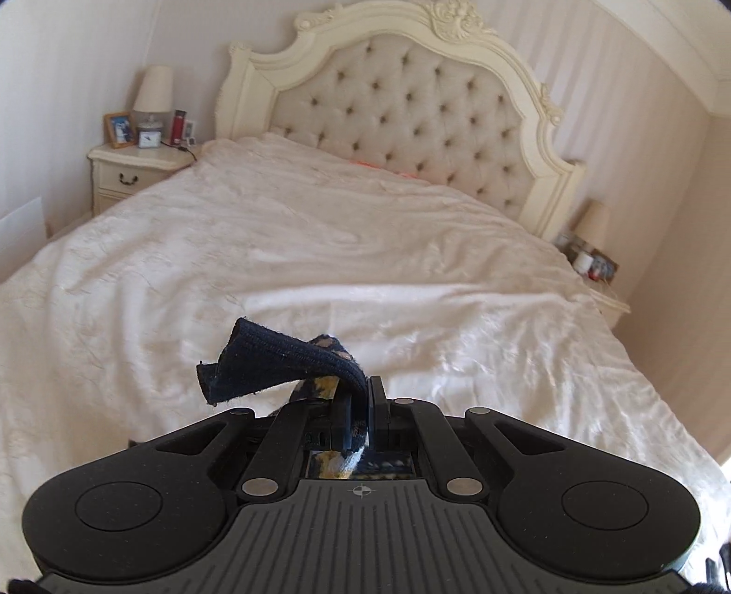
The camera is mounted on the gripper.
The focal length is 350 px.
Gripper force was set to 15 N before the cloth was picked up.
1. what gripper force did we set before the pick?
15 N
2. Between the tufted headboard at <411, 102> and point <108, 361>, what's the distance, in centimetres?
149.7 cm
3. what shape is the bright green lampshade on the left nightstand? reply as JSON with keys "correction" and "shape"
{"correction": "the lampshade is cream, not bright green", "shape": "tapered, narrower at the top"}
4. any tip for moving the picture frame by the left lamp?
Grip it by the frame edges and lift it straight up so it doesn't knock the items next to it.
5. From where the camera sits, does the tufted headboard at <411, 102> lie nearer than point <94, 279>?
no
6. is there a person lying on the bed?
No, nobody is on the bed.
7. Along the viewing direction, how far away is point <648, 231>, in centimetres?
166.3 cm
